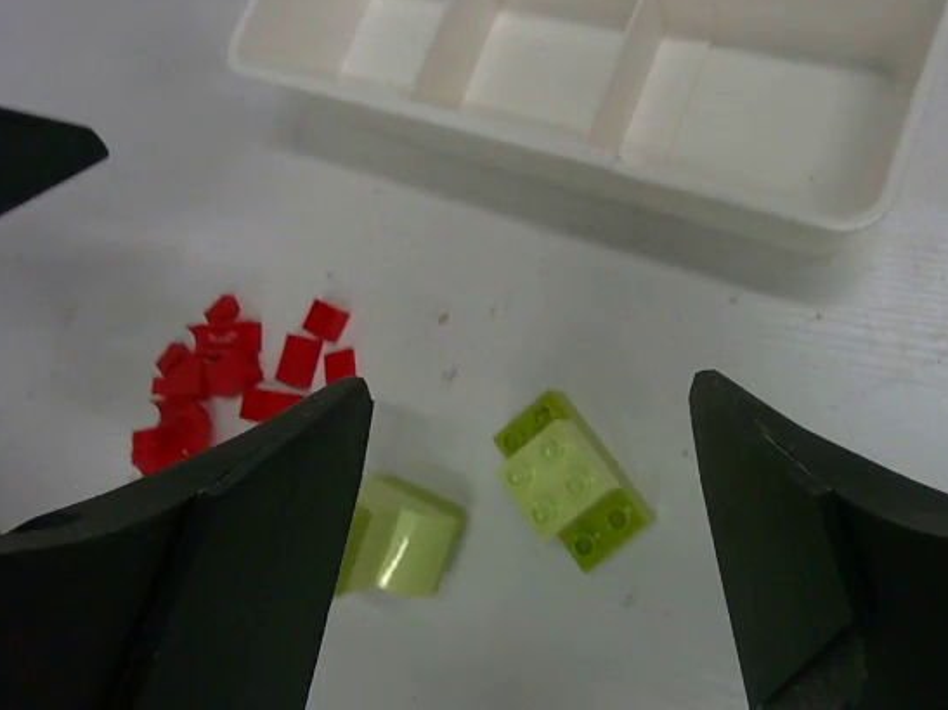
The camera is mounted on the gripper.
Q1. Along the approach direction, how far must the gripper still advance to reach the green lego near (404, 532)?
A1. roughly 0.7 in

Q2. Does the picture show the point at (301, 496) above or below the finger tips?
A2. below

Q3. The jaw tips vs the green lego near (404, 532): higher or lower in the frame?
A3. higher

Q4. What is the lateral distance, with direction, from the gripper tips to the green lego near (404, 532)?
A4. 2.0 in left

